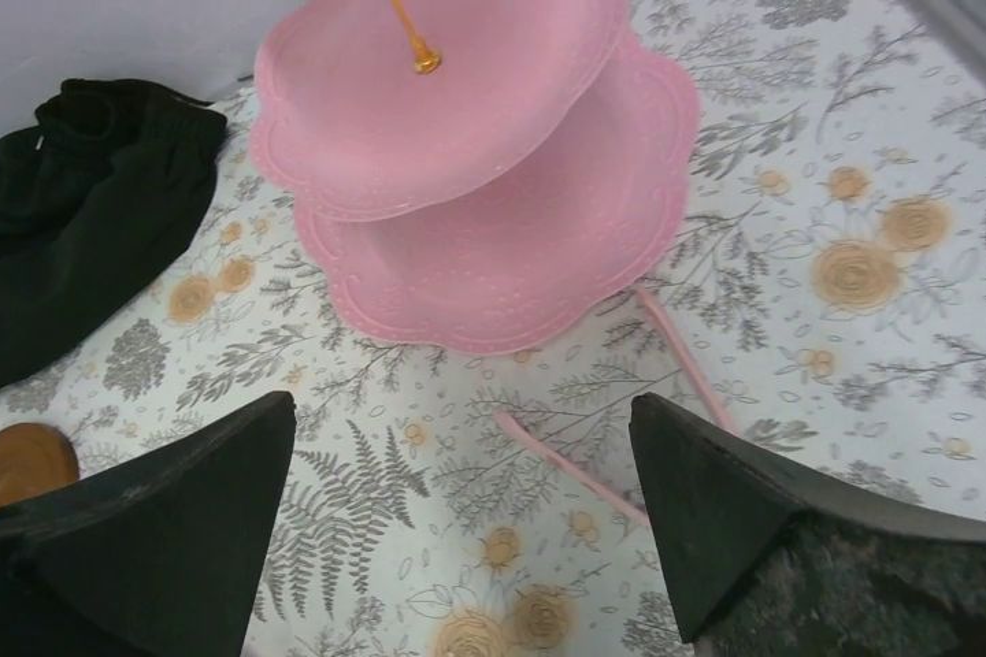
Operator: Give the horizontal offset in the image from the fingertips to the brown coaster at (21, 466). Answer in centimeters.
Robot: 31.9 cm to the left
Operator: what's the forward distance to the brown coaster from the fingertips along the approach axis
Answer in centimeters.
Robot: 11.6 cm
